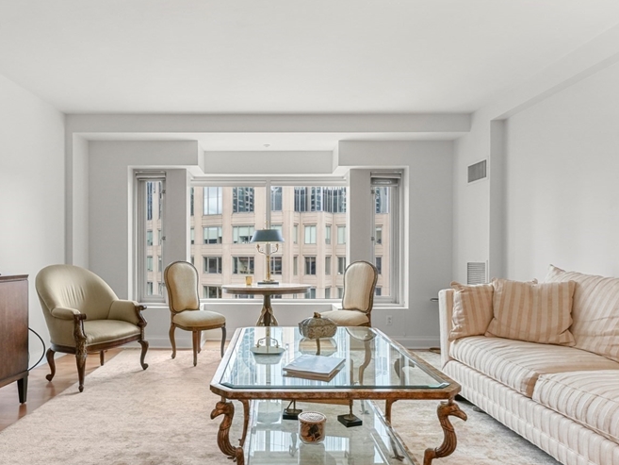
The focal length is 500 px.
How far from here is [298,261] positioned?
6.56 meters

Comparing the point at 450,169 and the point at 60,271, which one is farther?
the point at 450,169

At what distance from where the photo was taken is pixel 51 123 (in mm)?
4899

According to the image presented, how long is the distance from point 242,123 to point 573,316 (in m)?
3.59

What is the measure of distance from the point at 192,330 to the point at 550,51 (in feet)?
12.3

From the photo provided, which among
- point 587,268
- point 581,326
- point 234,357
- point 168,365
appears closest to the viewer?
point 234,357

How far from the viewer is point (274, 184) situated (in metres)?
6.48

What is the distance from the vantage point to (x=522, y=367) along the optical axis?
2.70 m

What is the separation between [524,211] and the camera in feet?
15.7

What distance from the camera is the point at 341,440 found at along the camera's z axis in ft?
6.95

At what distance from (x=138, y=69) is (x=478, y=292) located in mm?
3113

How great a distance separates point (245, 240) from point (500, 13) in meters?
4.06

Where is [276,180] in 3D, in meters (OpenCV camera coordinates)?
(-0.44, -0.66, 6.45)

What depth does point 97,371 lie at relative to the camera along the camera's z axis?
432cm

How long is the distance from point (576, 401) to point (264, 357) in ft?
4.67

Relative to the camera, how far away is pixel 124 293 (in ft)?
18.1

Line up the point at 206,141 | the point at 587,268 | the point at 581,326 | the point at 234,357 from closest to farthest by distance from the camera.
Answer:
1. the point at 234,357
2. the point at 581,326
3. the point at 587,268
4. the point at 206,141

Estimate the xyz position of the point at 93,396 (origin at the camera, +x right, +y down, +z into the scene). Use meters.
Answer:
(-1.62, 1.23, 3.51)

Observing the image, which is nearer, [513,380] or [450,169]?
[513,380]

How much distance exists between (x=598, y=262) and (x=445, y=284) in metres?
2.28

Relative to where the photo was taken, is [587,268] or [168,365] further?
[168,365]

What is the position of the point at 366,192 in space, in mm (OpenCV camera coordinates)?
(684, -470, 6203)

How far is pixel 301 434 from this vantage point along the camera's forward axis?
211 cm
